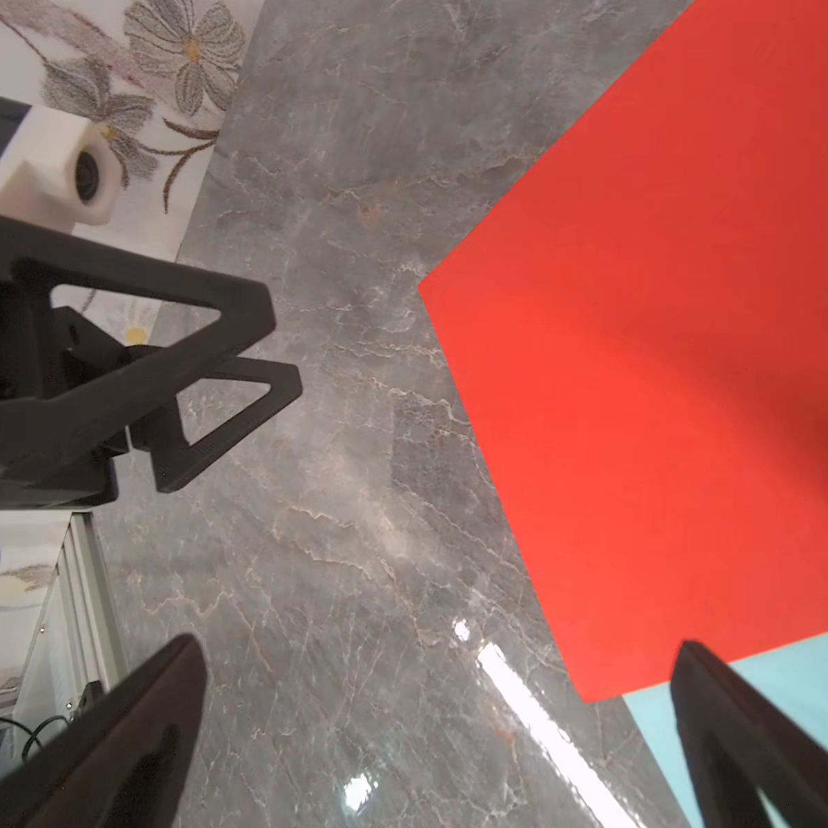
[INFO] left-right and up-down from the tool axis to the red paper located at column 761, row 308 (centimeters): 10 right, 5 up
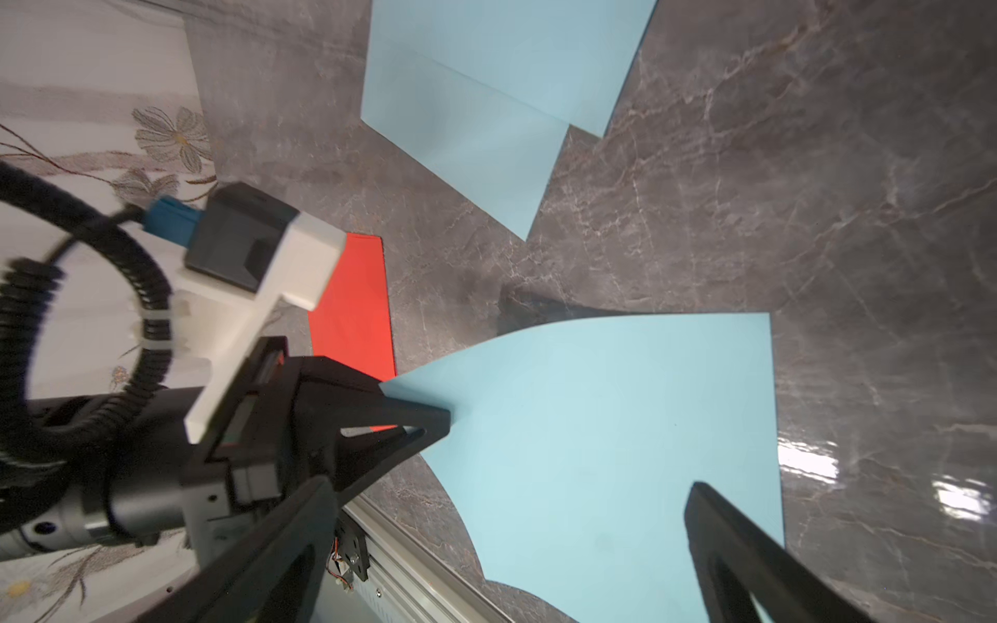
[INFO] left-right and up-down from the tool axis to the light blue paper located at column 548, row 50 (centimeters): 2 right, 11 up
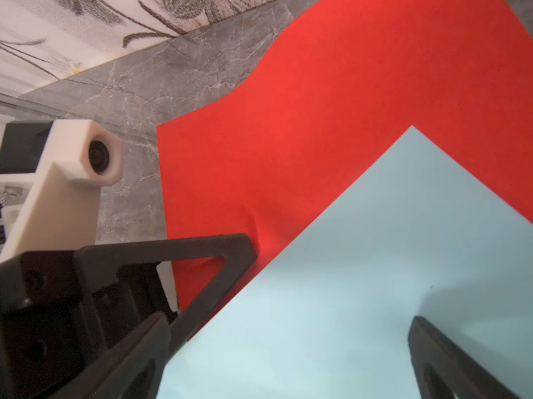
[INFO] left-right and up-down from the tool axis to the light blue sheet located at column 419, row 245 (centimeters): 5 right, 3 up
